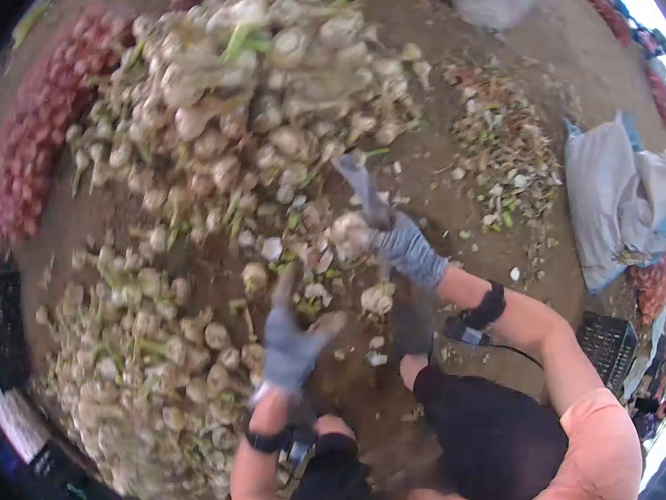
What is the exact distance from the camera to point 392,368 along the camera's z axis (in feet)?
1.69

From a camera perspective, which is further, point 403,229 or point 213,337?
point 213,337

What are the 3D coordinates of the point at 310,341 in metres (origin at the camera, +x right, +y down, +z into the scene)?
(-0.026, 0.105, 0.291)

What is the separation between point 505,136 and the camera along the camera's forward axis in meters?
0.47

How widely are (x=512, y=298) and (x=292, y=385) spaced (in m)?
0.30

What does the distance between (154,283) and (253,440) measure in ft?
1.15

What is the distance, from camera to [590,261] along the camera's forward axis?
53.2 centimetres

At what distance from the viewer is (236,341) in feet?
1.58

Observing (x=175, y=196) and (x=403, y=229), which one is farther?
(x=175, y=196)

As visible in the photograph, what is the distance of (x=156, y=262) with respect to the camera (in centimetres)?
50.8

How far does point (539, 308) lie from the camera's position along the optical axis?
26.6cm

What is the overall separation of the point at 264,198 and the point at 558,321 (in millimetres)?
523

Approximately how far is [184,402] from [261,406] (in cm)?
27.9

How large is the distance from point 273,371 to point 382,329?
0.30m

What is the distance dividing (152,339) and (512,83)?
40.19 inches

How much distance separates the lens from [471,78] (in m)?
0.47

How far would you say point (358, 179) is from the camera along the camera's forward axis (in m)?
0.31

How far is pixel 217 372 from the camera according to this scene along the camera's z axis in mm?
421

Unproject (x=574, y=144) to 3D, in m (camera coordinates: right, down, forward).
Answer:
(0.758, -0.346, 0.518)

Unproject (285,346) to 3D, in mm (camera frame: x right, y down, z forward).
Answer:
(-55, 111, 290)
